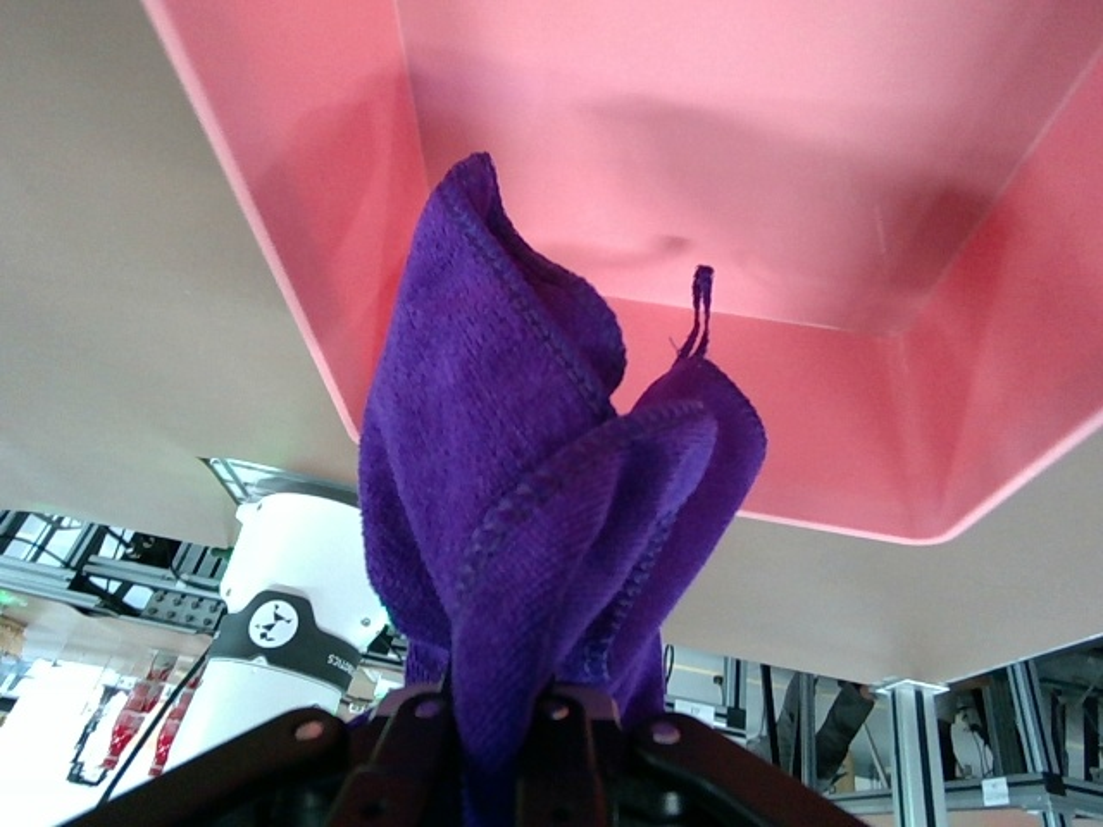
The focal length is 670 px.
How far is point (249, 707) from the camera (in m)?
0.50
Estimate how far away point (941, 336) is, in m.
0.27
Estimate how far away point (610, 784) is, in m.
0.10
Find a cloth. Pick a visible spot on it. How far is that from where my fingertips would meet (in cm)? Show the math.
Where the fingertips would meet: at (511, 658), depth: about 16.4 cm
Cloth: at (542, 524), depth: about 11.2 cm
Ahead = object depth - fingertip depth = 11.2 - 16.4 = -5.2 cm
Right of the fingertips: about 0.8 cm
Down from the fingertips: about -4.2 cm
Total distance = sqrt(ahead^2 + right^2 + down^2) = sqrt((-5.2)^2 + 0.8^2 + (-4.2)^2) = 6.7 cm
